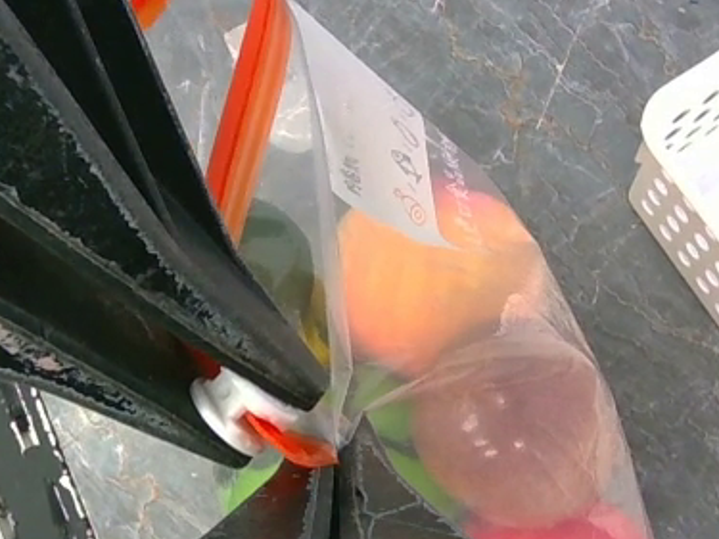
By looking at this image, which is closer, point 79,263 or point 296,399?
point 79,263

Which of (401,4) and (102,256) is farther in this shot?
(401,4)

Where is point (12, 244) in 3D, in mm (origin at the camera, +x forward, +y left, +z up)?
(99, 46, 3)

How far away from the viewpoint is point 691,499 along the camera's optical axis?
0.345 metres

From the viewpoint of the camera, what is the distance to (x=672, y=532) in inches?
13.51

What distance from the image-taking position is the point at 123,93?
0.415 ft

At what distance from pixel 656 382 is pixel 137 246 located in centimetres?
32.3

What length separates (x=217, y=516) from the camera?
37.5 centimetres

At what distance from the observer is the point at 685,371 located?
0.360 metres

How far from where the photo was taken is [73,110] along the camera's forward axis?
0.282ft

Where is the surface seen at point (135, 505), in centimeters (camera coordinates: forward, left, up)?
(38.3, 11.8, -12.4)

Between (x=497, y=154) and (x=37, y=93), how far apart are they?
0.340 metres

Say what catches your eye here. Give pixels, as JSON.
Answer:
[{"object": "brown fruit", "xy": [512, 430]}, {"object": "orange fruit", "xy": [415, 286]}, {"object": "zipper", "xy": [263, 85]}, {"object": "white label", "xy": [376, 162]}]

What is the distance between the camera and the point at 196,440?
0.112 m

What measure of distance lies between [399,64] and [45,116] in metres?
0.357

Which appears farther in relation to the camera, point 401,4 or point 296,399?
point 401,4

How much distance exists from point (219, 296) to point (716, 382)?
1.051ft

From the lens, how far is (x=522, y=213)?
0.390 metres
